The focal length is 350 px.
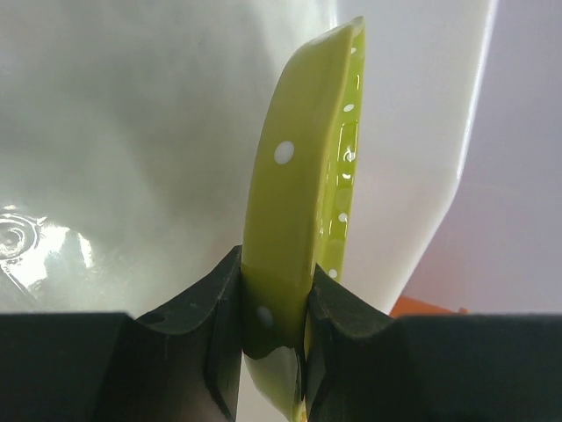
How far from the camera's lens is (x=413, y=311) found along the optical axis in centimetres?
44.8

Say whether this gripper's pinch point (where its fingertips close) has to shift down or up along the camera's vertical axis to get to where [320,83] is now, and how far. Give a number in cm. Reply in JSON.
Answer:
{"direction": "up", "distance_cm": 5.7}

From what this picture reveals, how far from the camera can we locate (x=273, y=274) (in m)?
0.10

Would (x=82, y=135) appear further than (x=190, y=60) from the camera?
No

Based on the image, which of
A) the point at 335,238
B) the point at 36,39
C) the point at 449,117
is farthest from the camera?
the point at 449,117

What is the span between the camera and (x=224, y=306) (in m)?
0.09

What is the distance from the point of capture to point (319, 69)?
0.11 m

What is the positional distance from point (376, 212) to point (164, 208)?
19.9cm

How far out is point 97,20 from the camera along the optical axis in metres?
0.16

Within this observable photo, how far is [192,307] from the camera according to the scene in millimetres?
83

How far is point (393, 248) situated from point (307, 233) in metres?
0.22

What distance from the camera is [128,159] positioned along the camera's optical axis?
0.20m

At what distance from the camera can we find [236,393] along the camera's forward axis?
112 mm

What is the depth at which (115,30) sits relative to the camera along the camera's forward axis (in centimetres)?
16.9

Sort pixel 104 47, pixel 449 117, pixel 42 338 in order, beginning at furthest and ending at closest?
1. pixel 449 117
2. pixel 104 47
3. pixel 42 338

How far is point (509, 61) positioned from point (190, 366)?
0.37m

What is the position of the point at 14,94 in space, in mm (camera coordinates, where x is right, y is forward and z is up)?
(-112, 146, 51)

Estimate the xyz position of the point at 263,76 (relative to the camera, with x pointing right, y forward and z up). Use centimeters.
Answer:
(-0.8, 26.0, 10.4)

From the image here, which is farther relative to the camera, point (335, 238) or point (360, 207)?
point (360, 207)

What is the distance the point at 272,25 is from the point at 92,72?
0.14 meters

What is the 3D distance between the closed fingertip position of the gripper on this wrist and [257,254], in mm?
46

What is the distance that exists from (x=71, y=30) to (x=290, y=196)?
13.7 cm

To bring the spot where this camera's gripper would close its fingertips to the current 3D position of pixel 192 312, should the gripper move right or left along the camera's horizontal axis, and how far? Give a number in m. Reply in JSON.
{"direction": "left", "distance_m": 0.017}

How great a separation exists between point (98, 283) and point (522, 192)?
413 millimetres

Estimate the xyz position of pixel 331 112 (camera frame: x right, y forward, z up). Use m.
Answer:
(0.016, 0.098, 0.029)

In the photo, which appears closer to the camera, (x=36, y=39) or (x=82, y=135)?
(x=36, y=39)

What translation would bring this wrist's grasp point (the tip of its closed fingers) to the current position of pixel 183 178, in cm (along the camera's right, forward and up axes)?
(-5.9, 7.9, 4.1)
